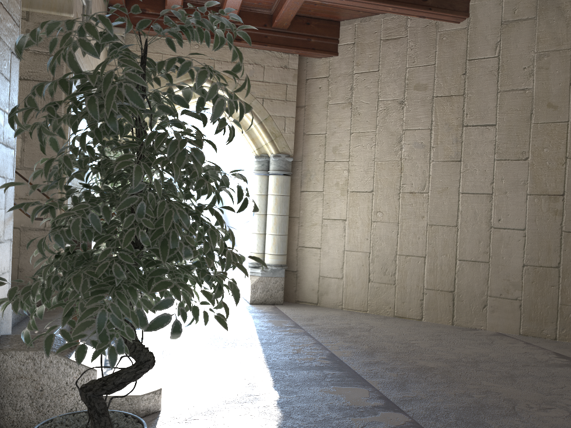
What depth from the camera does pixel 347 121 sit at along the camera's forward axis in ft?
19.7

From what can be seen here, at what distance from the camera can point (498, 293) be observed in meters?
5.07

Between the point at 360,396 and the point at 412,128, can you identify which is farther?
the point at 412,128

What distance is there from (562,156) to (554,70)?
0.82 meters

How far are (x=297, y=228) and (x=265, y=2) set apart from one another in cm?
256

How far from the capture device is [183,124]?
1.76 meters

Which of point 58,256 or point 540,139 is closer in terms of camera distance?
point 58,256

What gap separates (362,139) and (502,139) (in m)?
1.48

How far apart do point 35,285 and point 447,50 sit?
16.5ft

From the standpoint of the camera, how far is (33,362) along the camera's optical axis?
211 centimetres

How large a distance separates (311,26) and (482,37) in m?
1.87

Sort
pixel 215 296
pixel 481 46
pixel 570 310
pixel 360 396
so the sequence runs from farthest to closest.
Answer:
pixel 481 46, pixel 570 310, pixel 360 396, pixel 215 296

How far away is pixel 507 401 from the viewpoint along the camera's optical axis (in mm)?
2959

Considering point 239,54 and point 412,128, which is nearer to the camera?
point 239,54

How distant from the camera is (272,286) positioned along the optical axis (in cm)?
602

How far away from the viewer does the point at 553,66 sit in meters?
4.93

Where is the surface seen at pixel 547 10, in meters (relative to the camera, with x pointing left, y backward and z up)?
(-2.47, -4.98, 1.92)

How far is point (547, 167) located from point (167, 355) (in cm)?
383

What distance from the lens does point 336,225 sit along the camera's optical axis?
602 centimetres

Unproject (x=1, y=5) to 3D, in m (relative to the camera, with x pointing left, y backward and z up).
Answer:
(1.12, -2.08, 0.83)

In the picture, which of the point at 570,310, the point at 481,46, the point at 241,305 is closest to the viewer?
the point at 570,310

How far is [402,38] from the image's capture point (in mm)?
5708

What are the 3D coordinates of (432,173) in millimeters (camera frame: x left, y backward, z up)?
(-1540, -5471, 422)
